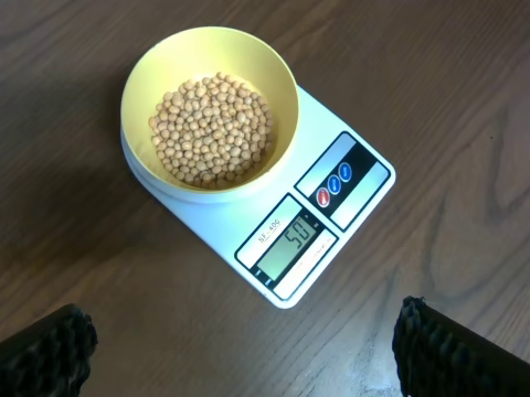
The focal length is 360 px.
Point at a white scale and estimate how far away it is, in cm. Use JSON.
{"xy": [278, 232], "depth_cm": 28.5}
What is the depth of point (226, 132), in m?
0.27
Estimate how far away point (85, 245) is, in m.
0.30
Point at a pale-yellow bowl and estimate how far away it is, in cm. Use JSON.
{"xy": [202, 51], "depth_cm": 26.8}
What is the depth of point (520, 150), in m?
0.33
